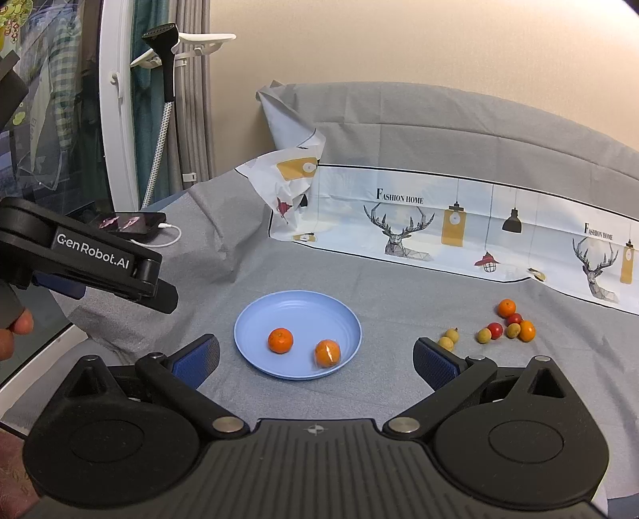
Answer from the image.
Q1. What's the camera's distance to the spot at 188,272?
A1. approximately 0.468 metres

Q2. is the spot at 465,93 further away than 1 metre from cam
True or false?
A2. false

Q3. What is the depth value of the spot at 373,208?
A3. approximately 0.793 metres

